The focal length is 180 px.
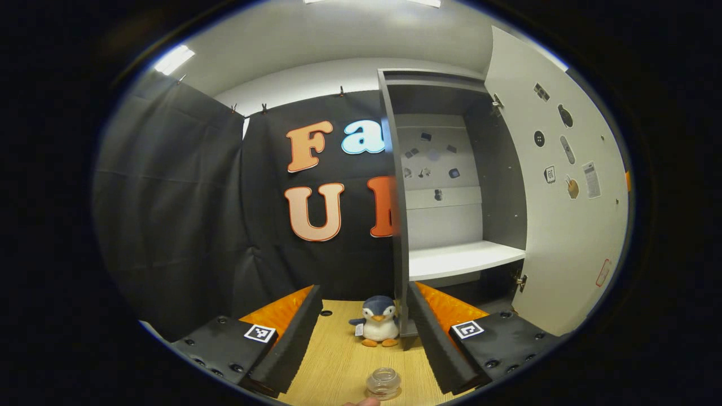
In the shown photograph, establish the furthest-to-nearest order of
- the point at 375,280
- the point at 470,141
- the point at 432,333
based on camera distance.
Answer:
the point at 375,280 → the point at 470,141 → the point at 432,333

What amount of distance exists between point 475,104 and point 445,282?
783 millimetres

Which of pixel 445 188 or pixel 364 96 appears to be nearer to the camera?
pixel 445 188

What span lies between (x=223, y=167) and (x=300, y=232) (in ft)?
1.99

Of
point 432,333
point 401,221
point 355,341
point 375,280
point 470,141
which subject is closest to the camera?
point 432,333

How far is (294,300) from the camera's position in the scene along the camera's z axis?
0.375 ft

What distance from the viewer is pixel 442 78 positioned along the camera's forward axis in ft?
1.28

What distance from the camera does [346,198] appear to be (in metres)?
0.85

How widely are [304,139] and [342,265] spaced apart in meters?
0.78

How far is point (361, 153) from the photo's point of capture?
868 millimetres

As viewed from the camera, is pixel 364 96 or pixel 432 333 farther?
pixel 364 96

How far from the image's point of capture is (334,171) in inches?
34.50

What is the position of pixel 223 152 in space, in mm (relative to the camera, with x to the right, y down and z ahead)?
(-796, -343, 751)

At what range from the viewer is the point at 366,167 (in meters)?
0.86

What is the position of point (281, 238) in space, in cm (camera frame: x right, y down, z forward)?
(-45.1, 20.0, 90.2)

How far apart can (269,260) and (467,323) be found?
3.382 ft

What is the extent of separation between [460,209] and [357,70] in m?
1.20

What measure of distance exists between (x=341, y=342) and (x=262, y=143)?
1.22 meters

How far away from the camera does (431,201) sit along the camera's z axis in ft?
2.09

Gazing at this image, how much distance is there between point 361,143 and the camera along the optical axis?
0.88m

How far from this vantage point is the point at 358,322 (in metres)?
0.48

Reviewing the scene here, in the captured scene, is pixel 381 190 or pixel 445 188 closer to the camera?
pixel 445 188

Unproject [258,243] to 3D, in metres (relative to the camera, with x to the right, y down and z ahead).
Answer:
(-0.585, 0.232, 0.868)
